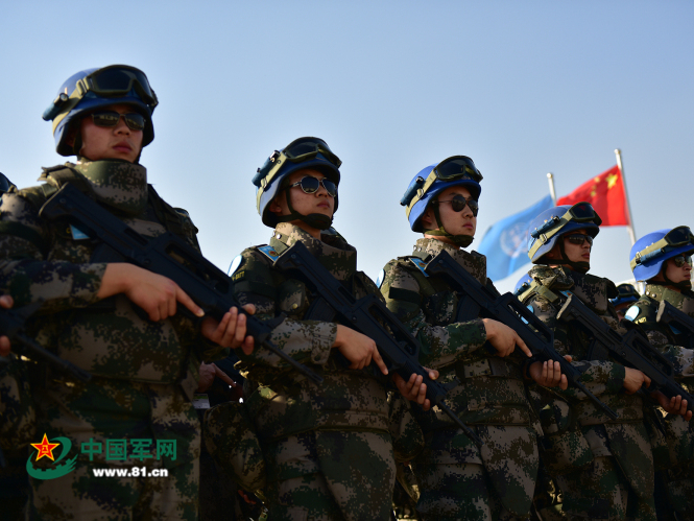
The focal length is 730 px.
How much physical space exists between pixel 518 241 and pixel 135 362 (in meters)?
18.1

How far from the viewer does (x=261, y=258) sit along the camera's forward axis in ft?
16.0

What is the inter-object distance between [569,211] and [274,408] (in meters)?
4.25

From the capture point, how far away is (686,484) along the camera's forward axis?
24.9ft

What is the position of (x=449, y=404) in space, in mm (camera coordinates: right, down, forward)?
(757, 1065, 5382)

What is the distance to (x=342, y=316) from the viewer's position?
485 centimetres

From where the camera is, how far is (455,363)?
552 cm

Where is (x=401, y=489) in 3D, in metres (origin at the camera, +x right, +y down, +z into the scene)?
(0.45, 1.88, 6.01)

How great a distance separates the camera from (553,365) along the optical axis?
5881 mm

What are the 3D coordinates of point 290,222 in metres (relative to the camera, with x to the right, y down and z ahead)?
(-0.40, -0.27, 5.25)

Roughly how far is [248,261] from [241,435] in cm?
111

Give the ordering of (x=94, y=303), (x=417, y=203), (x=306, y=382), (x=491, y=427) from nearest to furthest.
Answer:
(x=94, y=303), (x=306, y=382), (x=491, y=427), (x=417, y=203)

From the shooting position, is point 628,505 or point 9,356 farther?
point 628,505

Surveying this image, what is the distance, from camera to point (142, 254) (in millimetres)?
3921

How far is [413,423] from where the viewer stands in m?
5.29

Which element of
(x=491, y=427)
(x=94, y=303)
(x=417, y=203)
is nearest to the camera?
(x=94, y=303)

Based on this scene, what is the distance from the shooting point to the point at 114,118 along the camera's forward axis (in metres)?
4.24

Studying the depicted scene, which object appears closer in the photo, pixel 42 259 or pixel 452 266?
pixel 42 259

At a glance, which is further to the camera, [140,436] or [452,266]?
[452,266]

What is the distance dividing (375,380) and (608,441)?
2932mm

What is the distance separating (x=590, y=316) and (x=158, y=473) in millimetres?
4671

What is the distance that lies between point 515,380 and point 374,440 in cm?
165

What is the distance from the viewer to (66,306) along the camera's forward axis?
3474 millimetres
